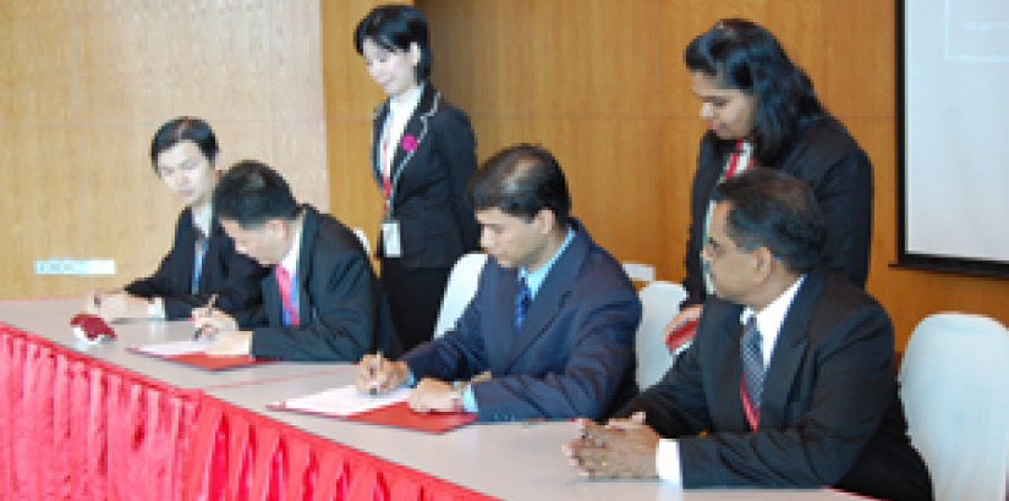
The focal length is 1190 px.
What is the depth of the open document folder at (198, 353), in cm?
310.0
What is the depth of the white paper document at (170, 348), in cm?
320.5
